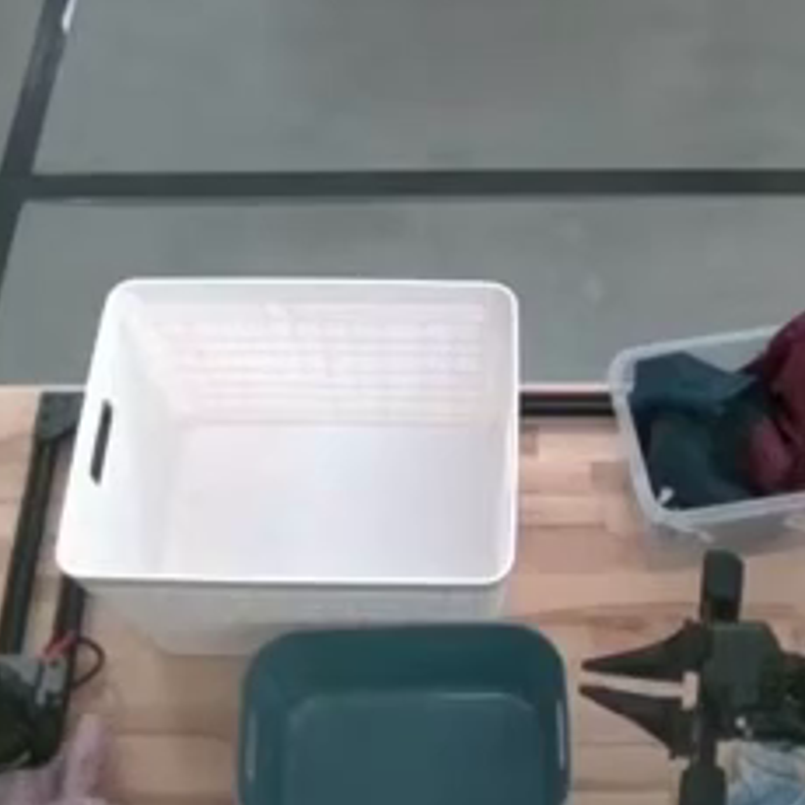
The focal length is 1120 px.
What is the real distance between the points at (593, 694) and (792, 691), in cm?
13.0
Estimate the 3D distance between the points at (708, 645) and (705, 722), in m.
0.052
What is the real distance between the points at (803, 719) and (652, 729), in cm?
10.3
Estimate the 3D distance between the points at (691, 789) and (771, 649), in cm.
10.0
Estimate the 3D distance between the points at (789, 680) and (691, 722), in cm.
6.9
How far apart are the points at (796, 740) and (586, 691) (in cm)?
14.0
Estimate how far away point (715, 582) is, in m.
0.749
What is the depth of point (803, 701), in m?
0.709
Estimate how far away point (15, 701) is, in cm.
93.3
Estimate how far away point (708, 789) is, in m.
0.692
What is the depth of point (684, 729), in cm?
72.5
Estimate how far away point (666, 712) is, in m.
0.724
